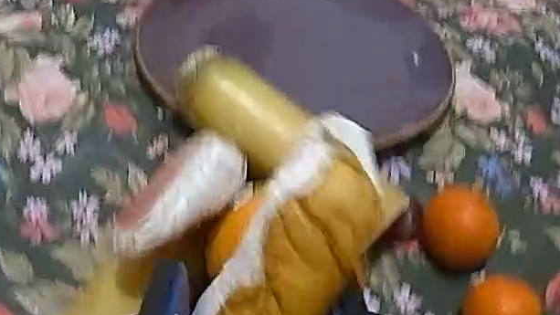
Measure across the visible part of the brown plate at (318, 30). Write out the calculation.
Real size: about 19.4 cm
Opposite edges: (143, 15), (453, 76)
Size in pixels = sqrt((453 - 143)^2 + (76 - 15)^2) = 316 px
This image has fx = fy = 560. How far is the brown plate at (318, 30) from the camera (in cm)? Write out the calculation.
Distance from the camera = focal length * real size / size in pixels = 560 * 19.4 / 316 = 34.4 cm
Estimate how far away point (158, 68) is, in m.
0.303
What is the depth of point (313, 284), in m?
0.103
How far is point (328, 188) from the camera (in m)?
0.110
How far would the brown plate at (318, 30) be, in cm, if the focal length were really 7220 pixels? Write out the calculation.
Distance from the camera = focal length * real size / size in pixels = 7220 * 19.4 / 316 = 443.3 cm
